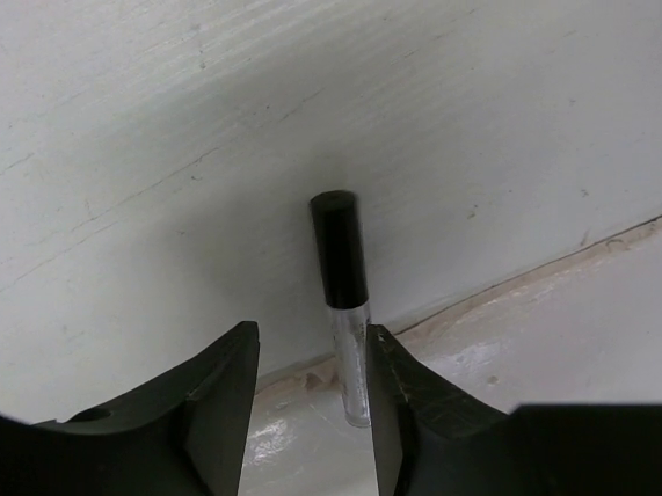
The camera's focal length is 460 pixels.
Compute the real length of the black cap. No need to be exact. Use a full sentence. From one end to the other, the black cap is roughly 4 cm.
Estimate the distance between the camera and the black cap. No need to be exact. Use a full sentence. The black cap is at a depth of 13 cm.
